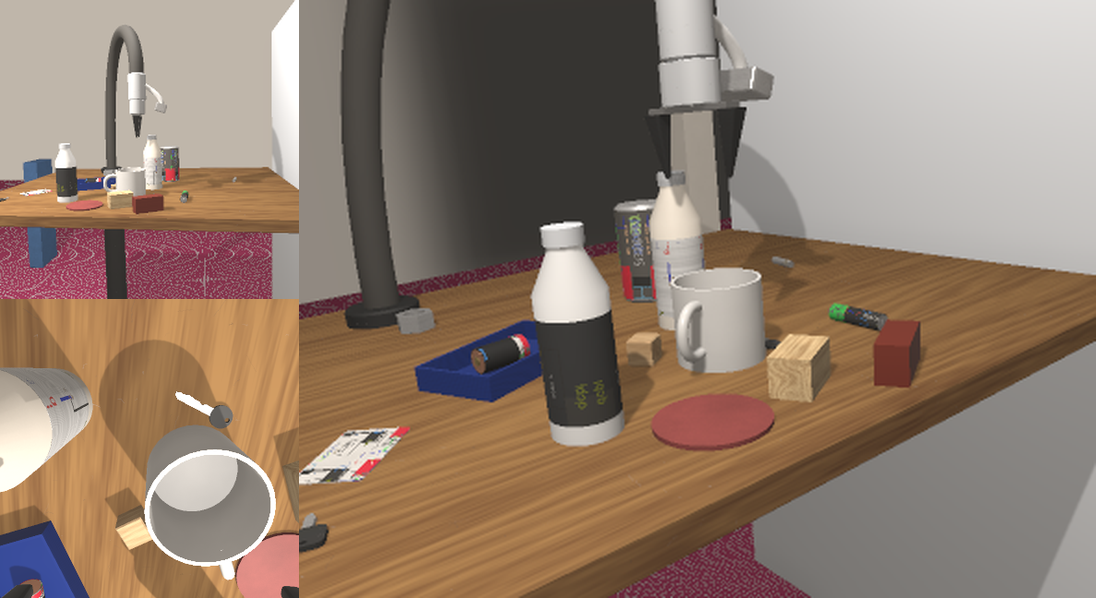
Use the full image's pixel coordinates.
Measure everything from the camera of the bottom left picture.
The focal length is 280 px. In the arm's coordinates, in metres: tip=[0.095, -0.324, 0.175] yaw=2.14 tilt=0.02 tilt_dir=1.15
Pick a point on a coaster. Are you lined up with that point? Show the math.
Coaster: pixel (282, 569)
Spot straight below the gripper: (154, 480)
Gap right in the image ≈ 0.129 m
Gap up in the image ≈ -0.128 m
Image right, in the arm's axes = (cos(yaw), sin(yaw)) = (cos(2.14), sin(2.14)) = (-0.539, 0.842)
Image up, in the arm's axes = (-sin(yaw), cos(yaw)) = (-0.842, -0.539)
Move = gap right · image right + gap up · image up = 0.129 · (-0.539, 0.842) + (-0.128) · (-0.842, -0.539) = (0.038, 0.178) m
New position = tip + move = (0.095, -0.324) + (0.038, 0.178) = (0.133, -0.146) m
Distance to move = √(0.038² + 0.178²) = 0.182 m
Lined up (within 0.02 m)? 0.182 ≥ 0.02, so no
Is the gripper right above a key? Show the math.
Key: pixel (214, 412)
Spot straight below the gripper: (154, 480)
Gap right in the image ≈ 0.050 m
Gap up in the image ≈ 0.031 m
Image right, in the arm's axes = (cos(yaw), sin(yaw)) = (cos(2.14), sin(2.14)) = (-0.539, 0.842)
Image up, in the arm's axes = (-sin(yaw), cos(yaw)) = (-0.842, -0.539)
Move = gap right · image right + gap up · image up = 0.050 · (-0.539, 0.842) + 0.031 · (-0.842, -0.539) = (-0.053, 0.025) m
New position = tip + move = (0.095, -0.324) + (-0.053, 0.025) = (0.042, -0.299) m
Distance to move = √((-0.053)² + 0.025²) = 0.059 m
Lined up (within 0.02 m)? 0.059 ≥ 0.02, so no
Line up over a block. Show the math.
Block: pixel (133, 527)
Spot straight below the gripper: (154, 480)
Gap right in the image ≈ -0.018 m
Gap up in the image ≈ -0.066 m
Image right, in the arm's axes = (cos(yaw), sin(yaw)) = (cos(2.14), sin(2.14)) = (-0.539, 0.842)
Image up, in the arm's axes = (-sin(yaw), cos(yaw)) = (-0.842, -0.539)
Move = gap right · image right + gap up · image up = -0.018 · (-0.539, 0.842) + (-0.066) · (-0.842, -0.539) = (0.065, 0.020) m
New position = tip + move = (0.095, -0.324) + (0.065, 0.020) = (0.160, -0.304) m
Distance to move = √(0.065² + 0.020²) = 0.068 m
Already lined up (within 0.02 m)? 0.068 ≥ 0.02, so no
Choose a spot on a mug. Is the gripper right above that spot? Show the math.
Mug: pixel (206, 498)
Spot straight below the gripper: (154, 480)
Gap right in the image ≈ 0.048 m
Gap up in the image ≈ -0.049 m
Image right, in the arm's axes = (cos(yaw), sin(yaw)) = (cos(2.14), sin(2.14)) = (-0.539, 0.842)
Image up, in the arm's axes = (-sin(yaw), cos(yaw)) = (-0.842, -0.539)
Move = gap right · image right + gap up · image up = 0.048 · (-0.539, 0.842) + (-0.049) · (-0.842, -0.539) = (0.015, 0.067) m
New position = tip + move = (0.095, -0.324) + (0.015, 0.067) = (0.110, -0.257) m
Distance to move = √(0.015² + 0.067²) = 0.069 m
Lined up (within 0.02 m)? 0.069 ≥ 0.02, so no
